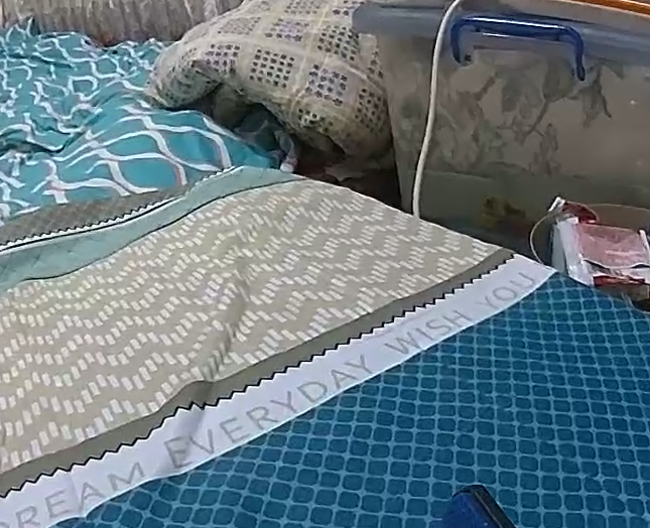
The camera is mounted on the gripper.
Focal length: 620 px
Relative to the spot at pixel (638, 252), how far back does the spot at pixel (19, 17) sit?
68.9 inches
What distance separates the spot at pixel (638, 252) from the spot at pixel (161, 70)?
31.6 inches
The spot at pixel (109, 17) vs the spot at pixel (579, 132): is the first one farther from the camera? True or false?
true
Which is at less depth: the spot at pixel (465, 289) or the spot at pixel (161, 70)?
the spot at pixel (465, 289)
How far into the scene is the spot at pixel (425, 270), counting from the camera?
20.3 inches
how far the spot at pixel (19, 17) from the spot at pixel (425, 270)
95.8 inches
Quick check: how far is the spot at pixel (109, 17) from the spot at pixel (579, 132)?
70.7 inches
